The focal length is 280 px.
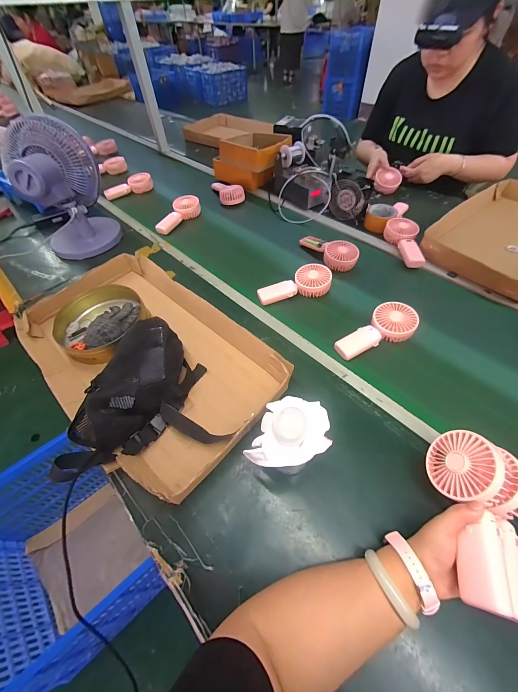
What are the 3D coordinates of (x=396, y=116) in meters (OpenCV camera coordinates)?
(0.493, -0.824, 0.987)

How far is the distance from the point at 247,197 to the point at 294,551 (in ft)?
3.356

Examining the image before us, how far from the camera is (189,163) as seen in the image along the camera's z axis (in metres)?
1.160

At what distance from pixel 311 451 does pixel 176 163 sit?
51.47 inches

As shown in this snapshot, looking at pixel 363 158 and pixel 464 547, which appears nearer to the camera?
pixel 464 547

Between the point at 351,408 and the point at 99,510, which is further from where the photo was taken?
the point at 99,510

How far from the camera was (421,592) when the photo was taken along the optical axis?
304 millimetres

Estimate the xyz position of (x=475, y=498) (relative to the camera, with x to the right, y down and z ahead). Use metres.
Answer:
(0.255, 0.180, 0.324)

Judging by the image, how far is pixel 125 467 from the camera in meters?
0.407

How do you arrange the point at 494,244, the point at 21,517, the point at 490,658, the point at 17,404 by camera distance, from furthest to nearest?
the point at 17,404 > the point at 21,517 > the point at 494,244 > the point at 490,658

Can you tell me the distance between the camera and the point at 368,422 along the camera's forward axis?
1.547 ft

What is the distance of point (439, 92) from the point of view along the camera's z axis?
0.871 metres

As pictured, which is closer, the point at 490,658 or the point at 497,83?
the point at 490,658

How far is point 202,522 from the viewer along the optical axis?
1.310 ft

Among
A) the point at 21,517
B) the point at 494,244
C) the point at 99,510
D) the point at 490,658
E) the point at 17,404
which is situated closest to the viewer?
the point at 490,658

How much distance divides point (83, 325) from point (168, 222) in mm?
436

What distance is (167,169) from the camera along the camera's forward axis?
1165 mm

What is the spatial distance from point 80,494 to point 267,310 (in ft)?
3.141

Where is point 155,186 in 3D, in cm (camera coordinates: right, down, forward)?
(-41.4, -64.0, 110.3)

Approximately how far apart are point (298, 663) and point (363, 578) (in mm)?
102

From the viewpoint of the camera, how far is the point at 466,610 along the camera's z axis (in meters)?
0.331

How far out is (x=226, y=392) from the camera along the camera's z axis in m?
0.529

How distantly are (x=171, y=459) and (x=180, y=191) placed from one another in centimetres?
100.0
